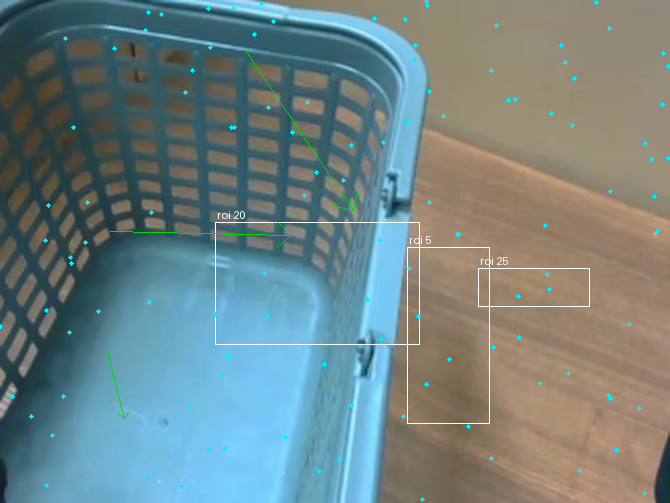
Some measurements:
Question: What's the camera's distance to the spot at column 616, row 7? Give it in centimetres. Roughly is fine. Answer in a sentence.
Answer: The distance from the camera to the spot at column 616, row 7 is 64 centimetres.

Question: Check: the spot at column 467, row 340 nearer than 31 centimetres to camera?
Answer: Nope

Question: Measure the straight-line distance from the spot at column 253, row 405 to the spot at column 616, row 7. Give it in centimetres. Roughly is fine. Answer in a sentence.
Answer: The segment joining the spot at column 253, row 405 and the spot at column 616, row 7 has a length of 51 centimetres.

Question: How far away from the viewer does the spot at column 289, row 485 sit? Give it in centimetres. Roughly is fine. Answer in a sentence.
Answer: The estimated depth of the spot at column 289, row 485 from the camera is 50 centimetres.

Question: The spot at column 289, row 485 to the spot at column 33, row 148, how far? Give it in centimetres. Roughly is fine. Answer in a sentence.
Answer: From the spot at column 289, row 485 to the spot at column 33, row 148 it is 32 centimetres.

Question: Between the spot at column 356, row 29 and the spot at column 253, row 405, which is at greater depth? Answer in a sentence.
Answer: Of the spot at column 356, row 29 and the spot at column 253, row 405, the one with the larger depth is the spot at column 253, row 405.

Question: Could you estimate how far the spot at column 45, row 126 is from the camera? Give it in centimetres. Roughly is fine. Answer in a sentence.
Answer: From the viewpoint of this photo, the spot at column 45, row 126 is 50 centimetres away.

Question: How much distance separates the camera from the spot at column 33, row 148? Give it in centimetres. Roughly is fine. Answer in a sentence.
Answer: From where the picture was taken, the spot at column 33, row 148 is about 49 centimetres away.

